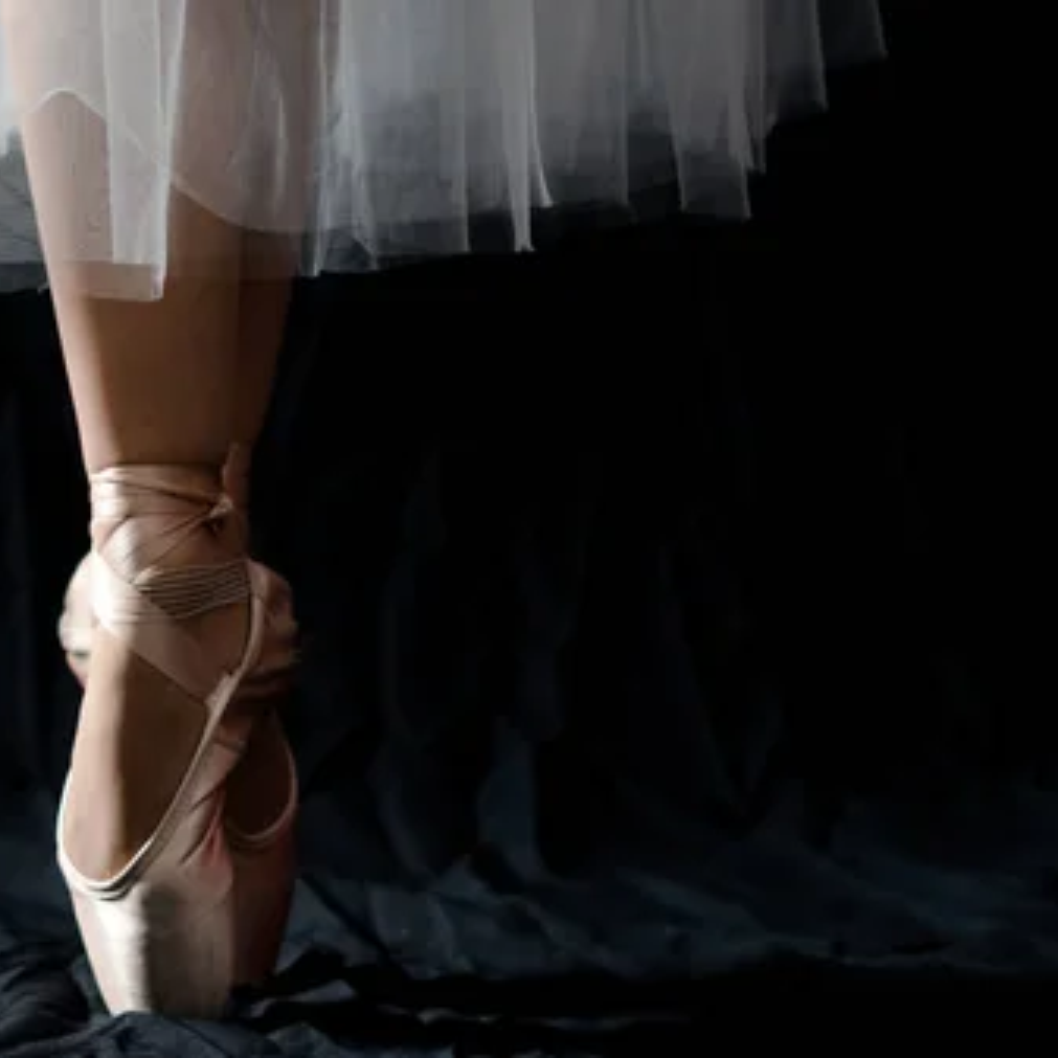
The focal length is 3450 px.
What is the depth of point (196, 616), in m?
1.795
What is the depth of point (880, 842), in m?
2.291
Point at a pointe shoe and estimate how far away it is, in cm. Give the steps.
Location: (189, 846)
Opposite edges: (171, 469), (171, 1009)
Size in the image = 1009 - 469 = 540 px
Actual size ≈ 28.0 cm
Depth = focal length · actual size / size in the image = 3450 · 28.0 / 540 = 178.9 cm
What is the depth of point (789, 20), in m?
1.900
